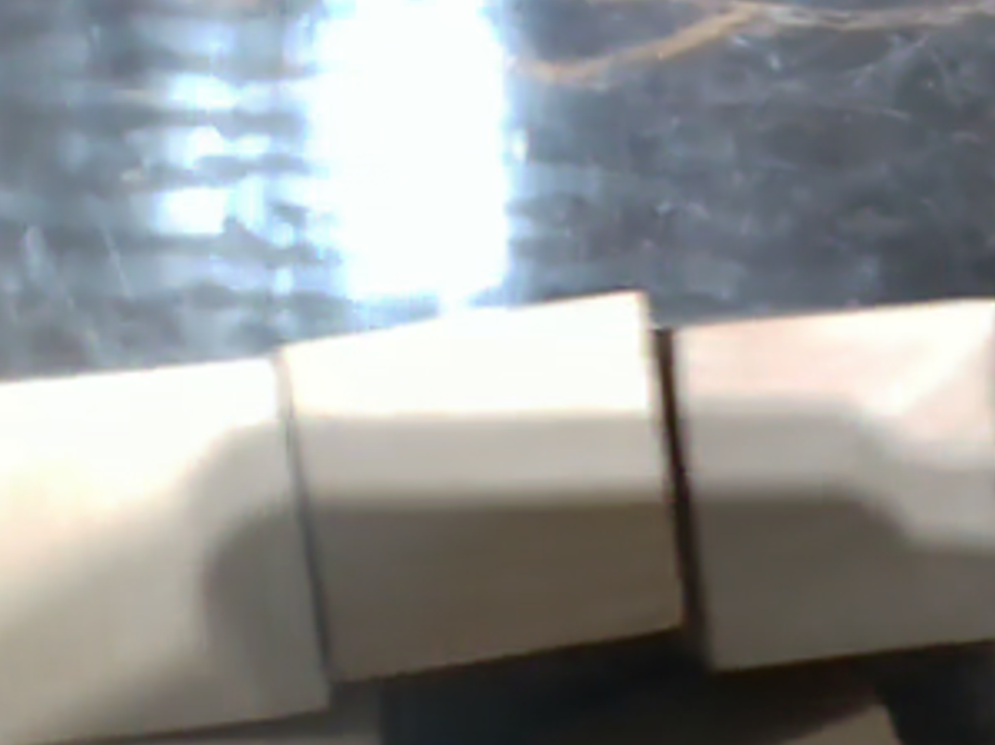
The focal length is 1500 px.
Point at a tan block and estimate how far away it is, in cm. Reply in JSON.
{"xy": [846, 407], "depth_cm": 21.1}
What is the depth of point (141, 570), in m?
0.204
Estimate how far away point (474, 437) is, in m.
0.206
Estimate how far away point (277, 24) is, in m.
0.242
